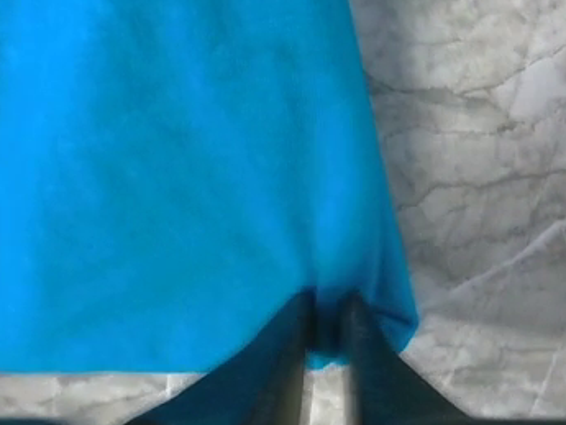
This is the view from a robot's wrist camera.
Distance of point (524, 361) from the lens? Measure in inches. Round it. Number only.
6
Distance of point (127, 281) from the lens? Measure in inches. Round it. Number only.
7
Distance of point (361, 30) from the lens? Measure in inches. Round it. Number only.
5
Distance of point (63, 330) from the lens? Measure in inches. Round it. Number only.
7
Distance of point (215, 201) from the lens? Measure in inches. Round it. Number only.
6
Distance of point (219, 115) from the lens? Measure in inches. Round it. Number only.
5
